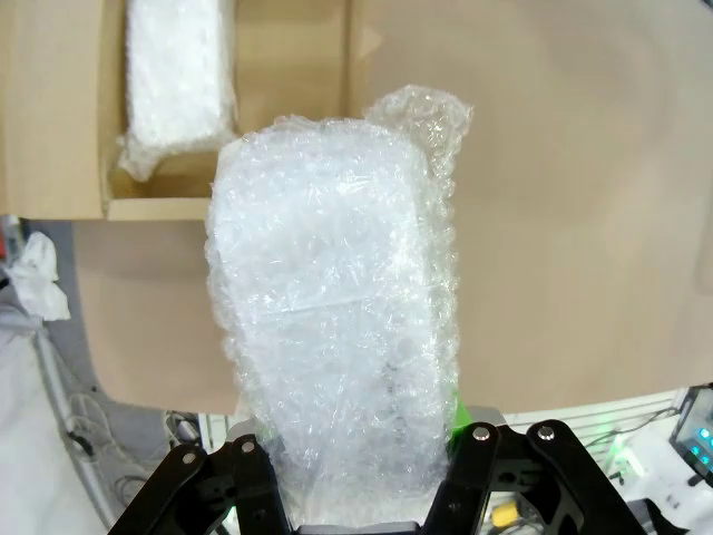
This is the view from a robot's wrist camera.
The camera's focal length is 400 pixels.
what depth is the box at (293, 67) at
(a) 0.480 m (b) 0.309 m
(b)
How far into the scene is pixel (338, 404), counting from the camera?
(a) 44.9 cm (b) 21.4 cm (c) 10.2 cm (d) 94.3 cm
(c)
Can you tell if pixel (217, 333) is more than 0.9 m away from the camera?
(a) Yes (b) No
(b)
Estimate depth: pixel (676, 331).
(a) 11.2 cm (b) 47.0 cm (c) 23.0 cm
(b)
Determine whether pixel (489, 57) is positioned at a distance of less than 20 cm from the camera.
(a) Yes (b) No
(b)
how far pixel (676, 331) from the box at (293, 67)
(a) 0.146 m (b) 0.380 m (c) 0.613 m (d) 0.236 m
(c)
